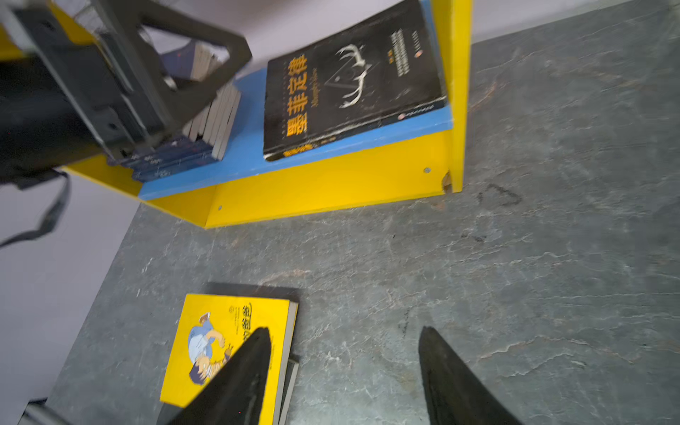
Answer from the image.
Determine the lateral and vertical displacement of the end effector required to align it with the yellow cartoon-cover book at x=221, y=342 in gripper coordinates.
left 0.183 m; down 0.251 m
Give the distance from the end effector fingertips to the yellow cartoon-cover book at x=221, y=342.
approx. 0.358 m
